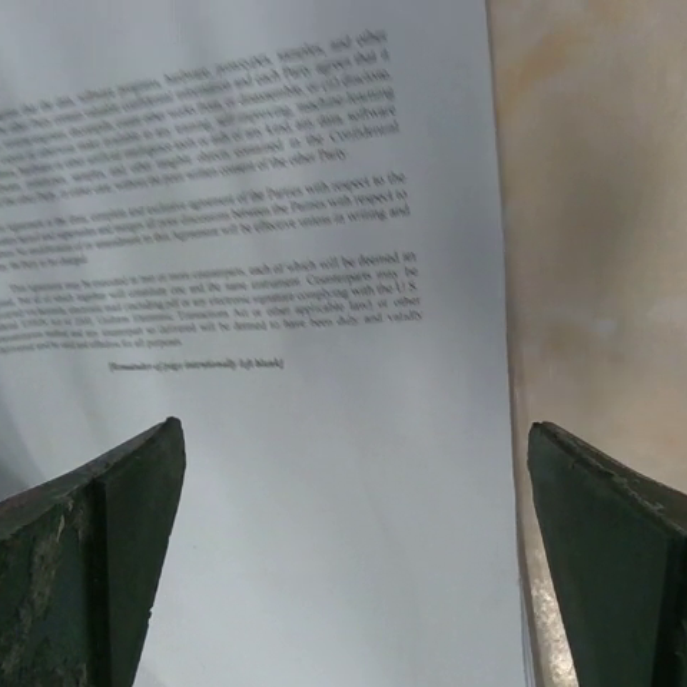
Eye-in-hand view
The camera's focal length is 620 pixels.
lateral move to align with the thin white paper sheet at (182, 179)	left by 5.2 cm
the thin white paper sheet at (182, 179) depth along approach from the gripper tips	7.6 cm
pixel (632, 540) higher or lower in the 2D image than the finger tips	lower
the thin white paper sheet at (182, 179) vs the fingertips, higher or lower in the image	higher
